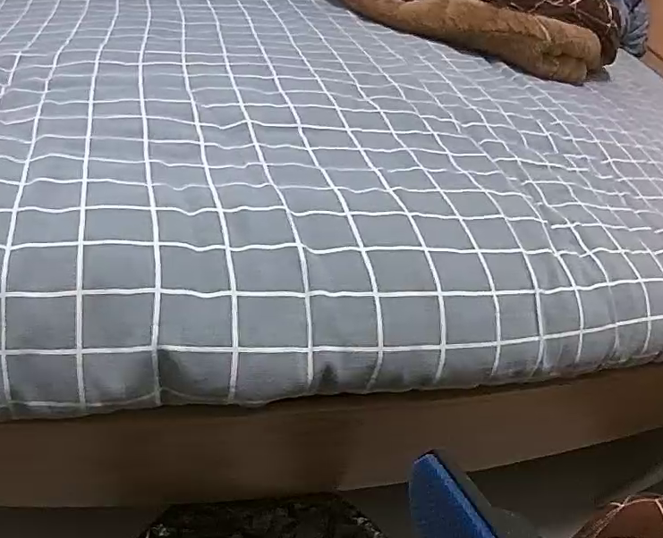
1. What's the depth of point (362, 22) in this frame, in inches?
35 in
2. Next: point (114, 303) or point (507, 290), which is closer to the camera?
point (114, 303)
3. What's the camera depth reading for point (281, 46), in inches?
28 in
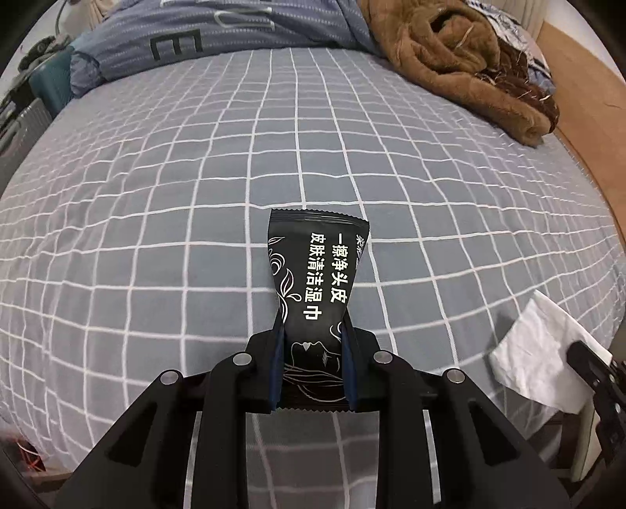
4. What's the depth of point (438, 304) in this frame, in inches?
7 in
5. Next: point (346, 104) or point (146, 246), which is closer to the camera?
point (146, 246)
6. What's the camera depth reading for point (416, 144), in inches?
11 in
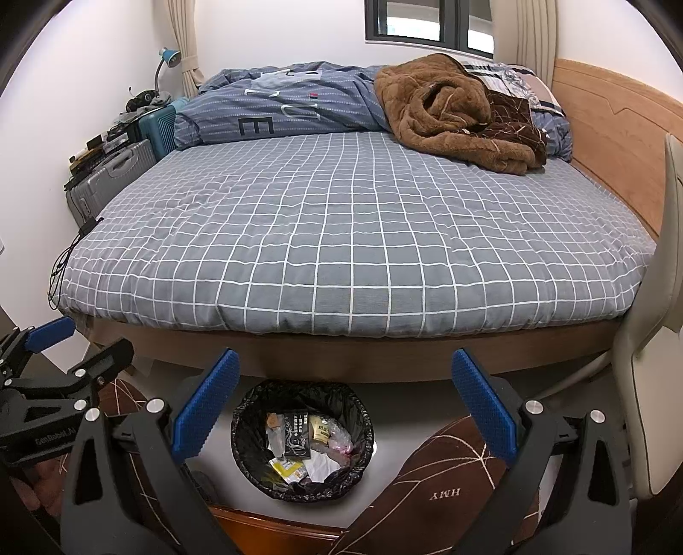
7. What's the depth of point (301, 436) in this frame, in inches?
20 in
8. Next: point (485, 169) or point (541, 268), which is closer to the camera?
point (541, 268)
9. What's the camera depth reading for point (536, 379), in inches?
27 in
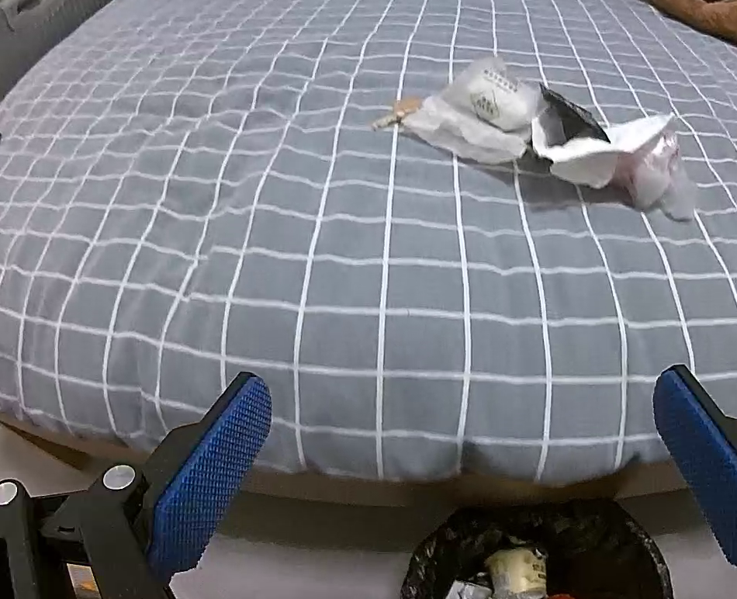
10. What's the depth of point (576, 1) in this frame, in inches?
24 in
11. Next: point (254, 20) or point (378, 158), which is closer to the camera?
point (378, 158)
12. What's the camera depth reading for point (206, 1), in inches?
26 in
